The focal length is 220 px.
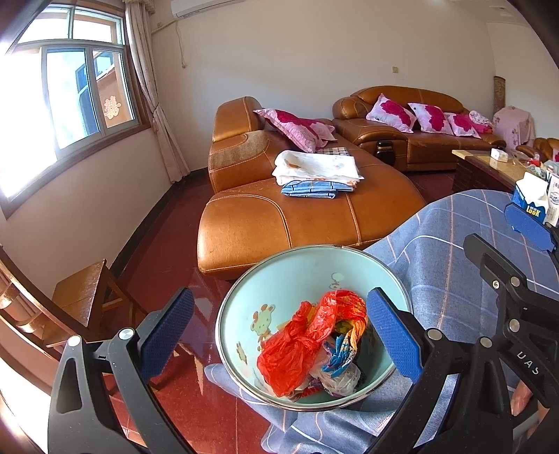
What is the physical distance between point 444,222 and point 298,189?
2.057ft

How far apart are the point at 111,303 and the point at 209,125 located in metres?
2.13

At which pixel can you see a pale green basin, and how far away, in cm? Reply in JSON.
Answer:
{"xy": [280, 276], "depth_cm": 31.0}

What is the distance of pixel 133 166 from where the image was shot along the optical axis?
1.55 m

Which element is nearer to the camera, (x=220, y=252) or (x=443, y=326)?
(x=443, y=326)

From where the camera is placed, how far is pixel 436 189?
146.8cm

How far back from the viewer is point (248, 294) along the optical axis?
27.9 centimetres

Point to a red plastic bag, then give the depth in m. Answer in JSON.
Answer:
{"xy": [297, 349], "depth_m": 0.246}

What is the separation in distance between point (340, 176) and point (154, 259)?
1364 millimetres

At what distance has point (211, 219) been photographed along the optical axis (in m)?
0.85

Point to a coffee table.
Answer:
(489, 168)

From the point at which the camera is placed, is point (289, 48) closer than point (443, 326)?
No

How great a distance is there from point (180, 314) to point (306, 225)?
700mm

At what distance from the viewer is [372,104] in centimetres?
186.5

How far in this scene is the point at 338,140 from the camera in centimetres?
164.5

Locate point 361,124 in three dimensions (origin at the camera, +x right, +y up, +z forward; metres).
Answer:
(0.725, 0.942, 1.669)

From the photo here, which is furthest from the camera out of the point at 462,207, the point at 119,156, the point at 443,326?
the point at 119,156

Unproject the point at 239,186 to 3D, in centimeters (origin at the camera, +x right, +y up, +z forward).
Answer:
(-20.5, 21.7, 106.9)

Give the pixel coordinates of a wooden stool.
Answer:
(84, 293)

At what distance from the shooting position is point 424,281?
0.656 ft

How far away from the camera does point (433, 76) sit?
1809mm
